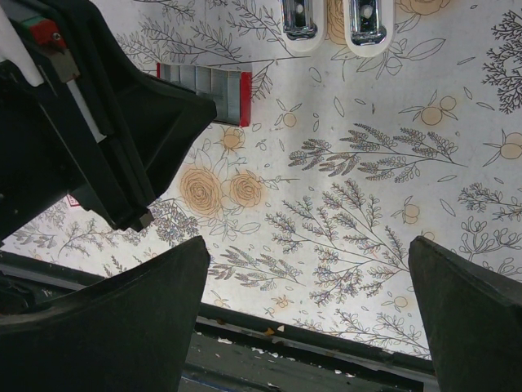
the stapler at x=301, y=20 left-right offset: 0.4 cm left.
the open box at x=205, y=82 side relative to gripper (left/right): Left.
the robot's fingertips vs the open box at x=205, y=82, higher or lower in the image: Lower.
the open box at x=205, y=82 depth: 24.1 cm.
